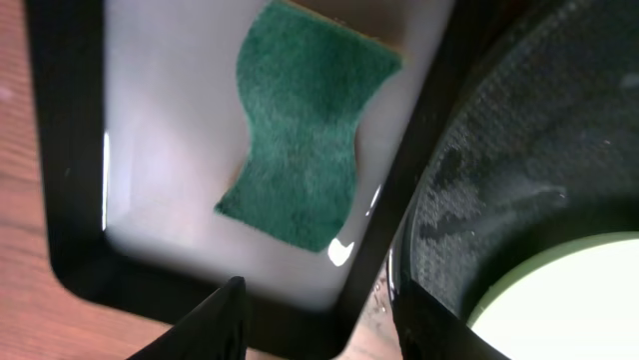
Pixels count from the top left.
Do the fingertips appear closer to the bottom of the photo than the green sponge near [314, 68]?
Yes.
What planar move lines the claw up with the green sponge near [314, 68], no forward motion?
Left by 0.3 cm, up by 5.3 cm.
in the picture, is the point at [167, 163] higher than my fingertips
Yes.
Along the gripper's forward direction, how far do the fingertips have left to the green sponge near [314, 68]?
Around 7.9 cm.
